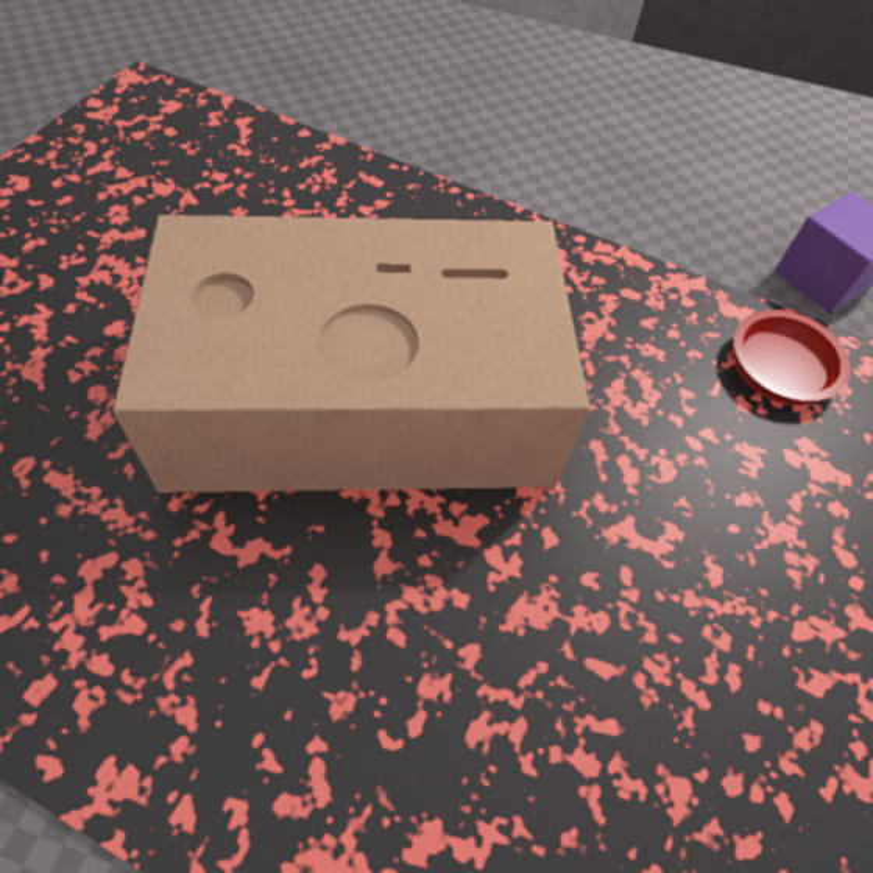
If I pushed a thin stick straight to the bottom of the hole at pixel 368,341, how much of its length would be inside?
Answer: 3 mm
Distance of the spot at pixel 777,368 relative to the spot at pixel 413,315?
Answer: 179 mm
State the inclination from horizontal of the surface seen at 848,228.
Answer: 0°
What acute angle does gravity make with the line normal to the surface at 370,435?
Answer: 90°
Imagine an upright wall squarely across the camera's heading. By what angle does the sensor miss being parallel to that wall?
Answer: 57°
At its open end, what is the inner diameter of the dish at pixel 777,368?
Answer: 45 mm
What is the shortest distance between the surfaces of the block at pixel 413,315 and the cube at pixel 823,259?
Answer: 137 mm
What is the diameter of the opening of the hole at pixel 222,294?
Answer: 22 mm
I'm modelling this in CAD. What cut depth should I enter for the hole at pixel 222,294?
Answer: 4 mm
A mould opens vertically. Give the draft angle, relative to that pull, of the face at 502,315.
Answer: 90°
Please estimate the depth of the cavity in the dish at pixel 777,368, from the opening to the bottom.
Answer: 8 mm
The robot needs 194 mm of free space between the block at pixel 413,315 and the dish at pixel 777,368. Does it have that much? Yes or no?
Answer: No
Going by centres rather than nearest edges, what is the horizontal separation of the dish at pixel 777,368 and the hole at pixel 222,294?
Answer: 244 mm
